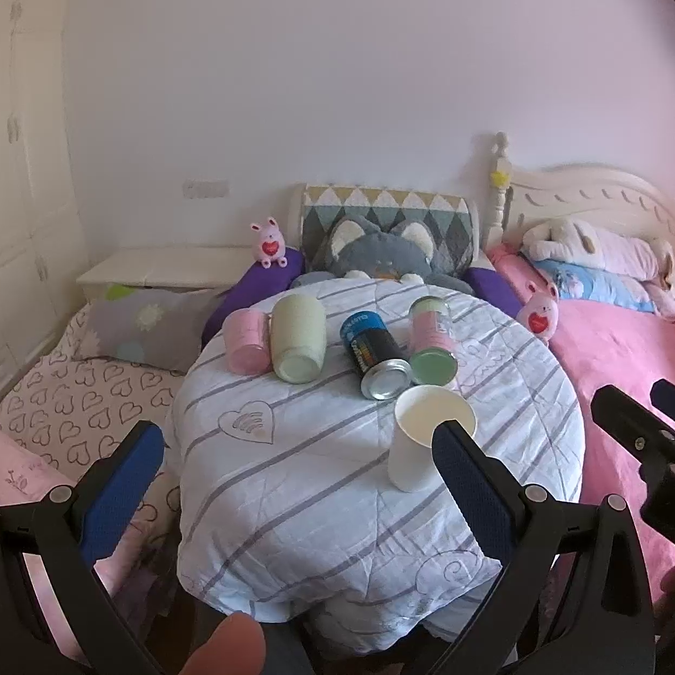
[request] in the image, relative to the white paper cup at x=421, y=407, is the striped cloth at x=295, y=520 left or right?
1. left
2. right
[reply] 1
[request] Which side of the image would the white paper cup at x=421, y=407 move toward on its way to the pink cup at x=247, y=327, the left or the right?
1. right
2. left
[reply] 2
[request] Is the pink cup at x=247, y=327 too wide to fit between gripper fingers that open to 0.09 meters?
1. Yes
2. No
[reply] 2
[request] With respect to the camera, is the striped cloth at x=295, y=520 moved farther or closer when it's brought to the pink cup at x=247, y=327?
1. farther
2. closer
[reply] 1
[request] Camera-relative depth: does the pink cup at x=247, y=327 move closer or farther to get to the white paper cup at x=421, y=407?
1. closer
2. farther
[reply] 1
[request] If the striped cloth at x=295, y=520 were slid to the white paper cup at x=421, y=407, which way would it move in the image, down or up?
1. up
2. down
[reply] 1
